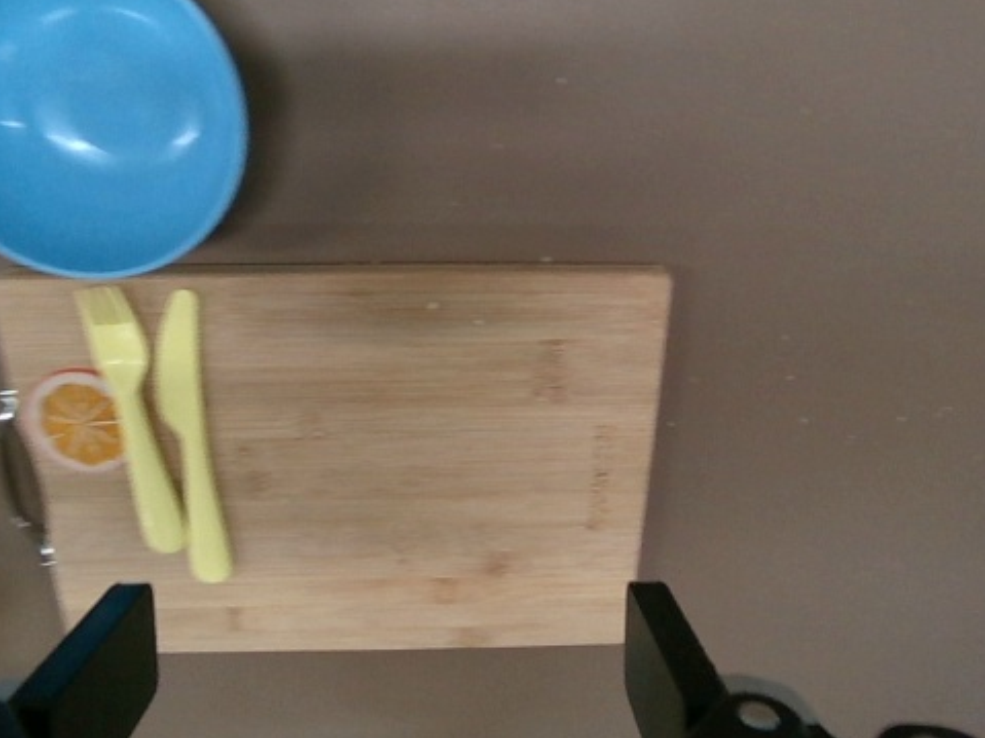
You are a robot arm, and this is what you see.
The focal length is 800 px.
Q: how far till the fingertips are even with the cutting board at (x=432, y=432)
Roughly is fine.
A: It's 10 inches.
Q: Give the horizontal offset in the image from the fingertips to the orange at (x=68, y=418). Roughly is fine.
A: Looks like 7 inches left.
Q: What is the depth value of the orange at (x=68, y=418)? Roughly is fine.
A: I'd estimate 16 inches.
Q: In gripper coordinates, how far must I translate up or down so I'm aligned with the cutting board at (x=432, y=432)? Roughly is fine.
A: It's 1 inch down in the gripper's frame.
